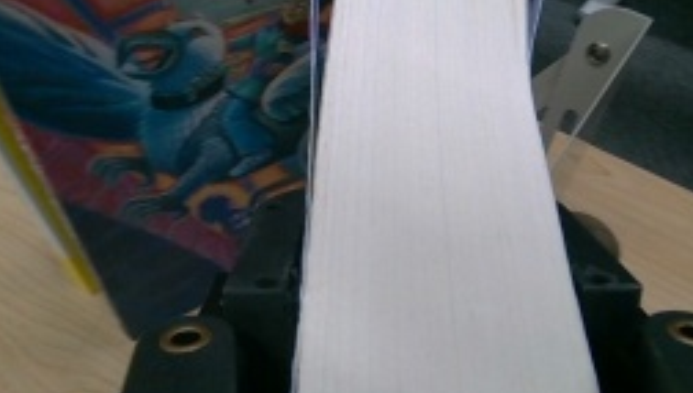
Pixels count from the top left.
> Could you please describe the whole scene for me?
A gripper with dark jaws is holding a thick book, with the pale edges of its pages facing the camera. To the left is an upright book with a painted cover showing a blue winged creature, and to the right is a light-coloured metal piece with holes in it.
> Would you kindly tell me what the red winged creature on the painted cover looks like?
The winged creature is actually blue.
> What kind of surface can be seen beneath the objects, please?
They're above a light wood-coloured surface, like a tabletop.
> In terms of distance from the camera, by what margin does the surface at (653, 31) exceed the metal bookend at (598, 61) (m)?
1.347 meters
